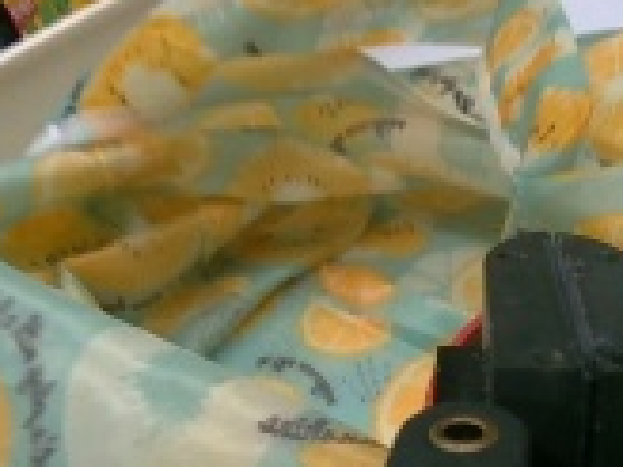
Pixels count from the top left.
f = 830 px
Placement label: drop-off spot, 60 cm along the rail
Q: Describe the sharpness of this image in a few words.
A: Soft and blurry overall.
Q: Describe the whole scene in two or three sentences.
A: A thin, pale teal material with a print of yellow and orange fruit slices and dark lettering lies in loose folds across most of the view. A black gripper part with a brass-coloured ring fills the lower right corner, with a bit of red showing behind it. A pale rim runs along the upper left, and white paper-like pieces show near the top.
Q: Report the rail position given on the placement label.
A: The label gives a rail position of 60 cm.
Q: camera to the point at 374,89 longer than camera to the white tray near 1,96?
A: no
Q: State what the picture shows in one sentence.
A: The picture shows a crumpled, thin, pale teal material printed with yellow and orange fruit, with a black gripper part at the lower right.
